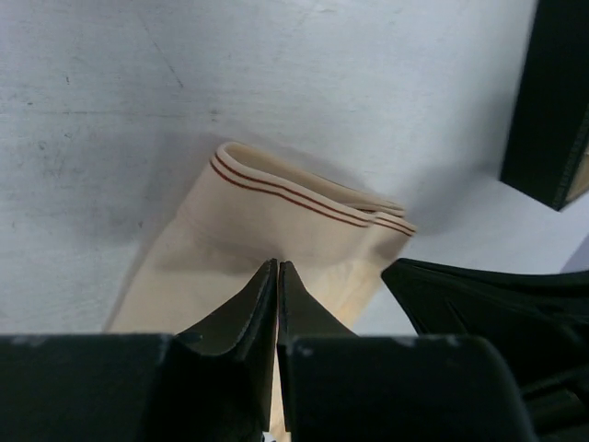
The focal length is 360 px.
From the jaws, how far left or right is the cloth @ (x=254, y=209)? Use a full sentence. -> The lateral move that lines the hand up with the cloth @ (x=254, y=209) is 1.2 cm to the left.
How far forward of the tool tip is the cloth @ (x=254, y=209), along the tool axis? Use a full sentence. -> The along-axis distance from the fingertips to the cloth @ (x=254, y=209) works out to 2.5 cm.
